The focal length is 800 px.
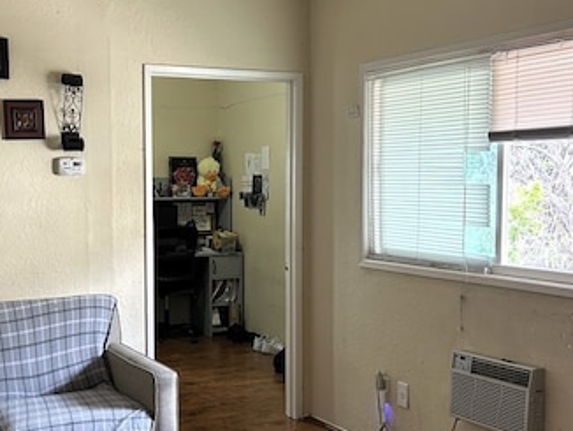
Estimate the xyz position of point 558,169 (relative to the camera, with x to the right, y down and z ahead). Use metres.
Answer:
(1.05, -0.18, 3.23)

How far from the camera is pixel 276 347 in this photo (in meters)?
6.12

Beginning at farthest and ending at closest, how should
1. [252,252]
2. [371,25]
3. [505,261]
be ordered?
[252,252]
[371,25]
[505,261]

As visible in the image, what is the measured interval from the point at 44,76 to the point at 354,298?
6.31 ft

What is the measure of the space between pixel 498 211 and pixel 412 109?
0.70 metres

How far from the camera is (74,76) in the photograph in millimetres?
3787

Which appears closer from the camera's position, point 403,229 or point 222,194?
point 403,229

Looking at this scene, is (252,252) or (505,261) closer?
(505,261)

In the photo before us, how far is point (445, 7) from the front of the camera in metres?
3.63

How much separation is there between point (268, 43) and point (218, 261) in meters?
2.67

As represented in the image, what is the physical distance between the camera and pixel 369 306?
162 inches

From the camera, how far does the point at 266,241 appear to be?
254 inches

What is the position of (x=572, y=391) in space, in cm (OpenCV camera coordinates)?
(107, 67, 311)

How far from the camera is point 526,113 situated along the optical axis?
3324 mm

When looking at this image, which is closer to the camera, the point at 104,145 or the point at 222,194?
the point at 104,145

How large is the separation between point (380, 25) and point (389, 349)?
159 centimetres

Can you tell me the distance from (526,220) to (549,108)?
462 mm

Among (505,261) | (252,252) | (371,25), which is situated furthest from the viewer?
(252,252)

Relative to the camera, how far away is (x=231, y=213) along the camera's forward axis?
6989mm

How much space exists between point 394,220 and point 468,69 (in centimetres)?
83

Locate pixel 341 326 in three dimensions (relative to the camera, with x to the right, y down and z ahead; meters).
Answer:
(0.29, 0.60, 4.33)

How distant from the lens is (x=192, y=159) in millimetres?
7068

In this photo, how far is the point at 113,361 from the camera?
11.7 ft
